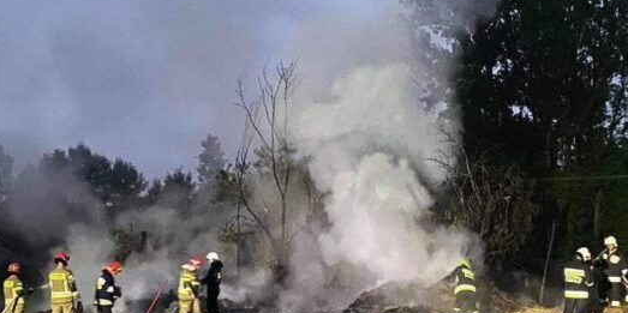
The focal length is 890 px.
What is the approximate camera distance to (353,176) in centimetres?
2821

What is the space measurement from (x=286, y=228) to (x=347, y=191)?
317 cm

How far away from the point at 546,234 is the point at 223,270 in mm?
16644

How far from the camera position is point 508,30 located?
42210mm

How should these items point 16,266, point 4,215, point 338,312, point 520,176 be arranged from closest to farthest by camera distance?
point 16,266, point 338,312, point 520,176, point 4,215

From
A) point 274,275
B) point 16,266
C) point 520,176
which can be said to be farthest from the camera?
point 520,176

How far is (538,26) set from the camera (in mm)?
41231

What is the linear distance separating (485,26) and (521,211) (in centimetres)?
1114

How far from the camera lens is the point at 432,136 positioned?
3275 cm

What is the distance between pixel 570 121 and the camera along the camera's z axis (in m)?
43.2

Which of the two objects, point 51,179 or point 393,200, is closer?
point 393,200

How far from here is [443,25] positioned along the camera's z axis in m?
38.0

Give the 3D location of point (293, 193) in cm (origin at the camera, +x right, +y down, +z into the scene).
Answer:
(-71, 129, 3077)

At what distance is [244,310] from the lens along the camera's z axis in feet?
78.4

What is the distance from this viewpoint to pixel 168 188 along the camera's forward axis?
58.6 meters

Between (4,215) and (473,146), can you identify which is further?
(4,215)

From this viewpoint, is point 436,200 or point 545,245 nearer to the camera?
point 436,200

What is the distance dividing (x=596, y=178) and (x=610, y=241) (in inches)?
823

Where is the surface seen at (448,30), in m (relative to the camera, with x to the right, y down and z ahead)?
(5.74, -5.39, 38.42)

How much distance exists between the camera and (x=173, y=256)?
109ft

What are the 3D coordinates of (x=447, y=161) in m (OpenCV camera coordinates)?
(4.84, 0.18, 32.64)

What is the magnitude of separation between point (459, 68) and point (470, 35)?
1.86m

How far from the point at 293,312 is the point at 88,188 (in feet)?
124
